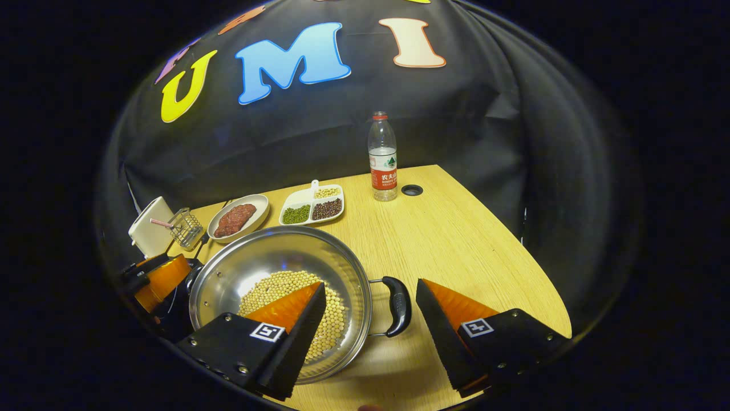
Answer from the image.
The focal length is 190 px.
Depth reading at the surface at (414,85)?
=> around 41.1 cm
How far off is the pot seen at (267,260) from whoever took this picture?
=> around 27.0 cm
Of the two, the surface at (302,232) and the surface at (274,133), which is closest to the camera?
=> the surface at (302,232)
Find the distance between the surface at (302,232) and the pot seen at (267,260).
=> around 9.3 cm
I need to know which is nearer the camera, the surface at (447,121) or the surface at (344,314).
=> the surface at (344,314)
Is the surface at (341,315) more remote from the camera than the surface at (457,248)? True or false?
=> false
